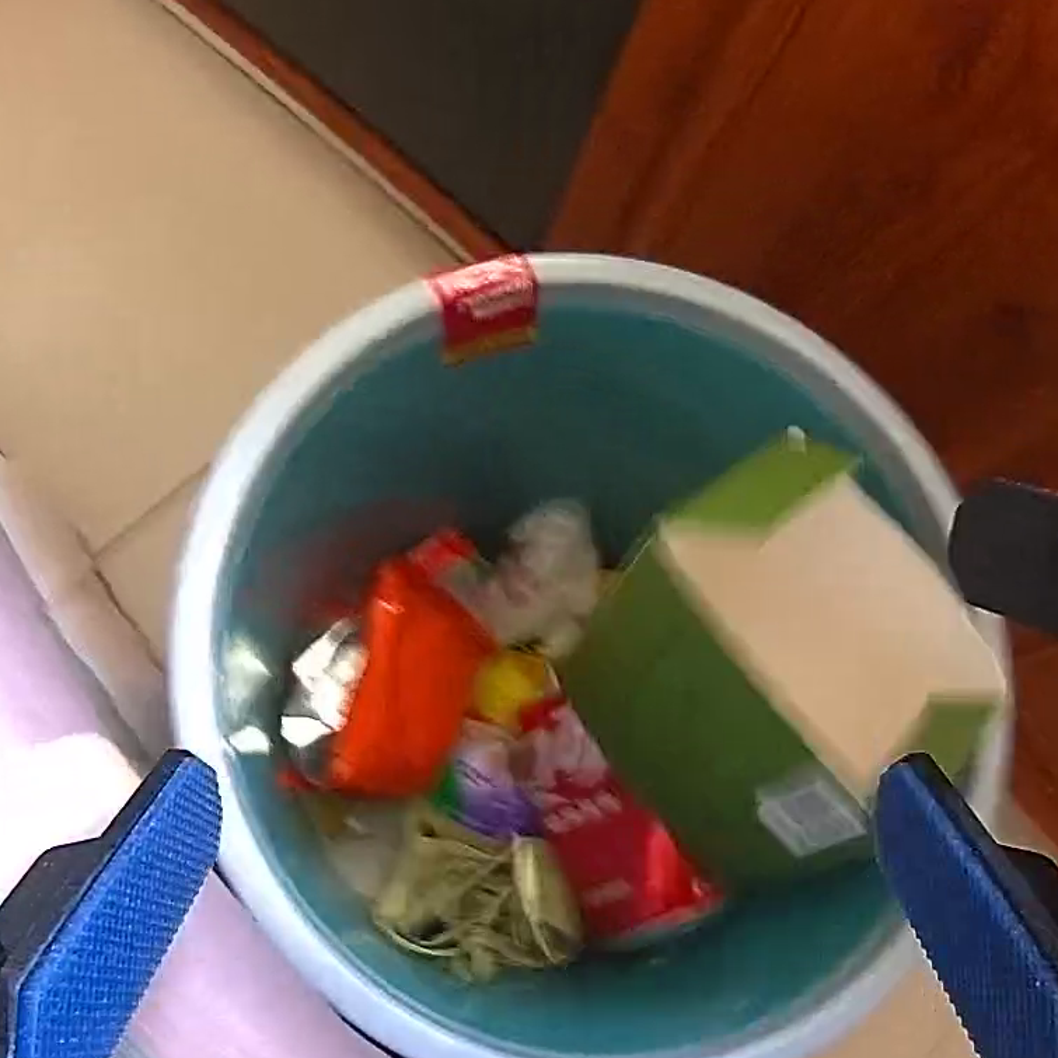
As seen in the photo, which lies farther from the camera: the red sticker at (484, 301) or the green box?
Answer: the red sticker
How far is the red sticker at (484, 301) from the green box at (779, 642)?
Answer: roughly 12.7 centimetres
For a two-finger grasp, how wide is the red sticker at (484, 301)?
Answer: roughly 2.9 centimetres
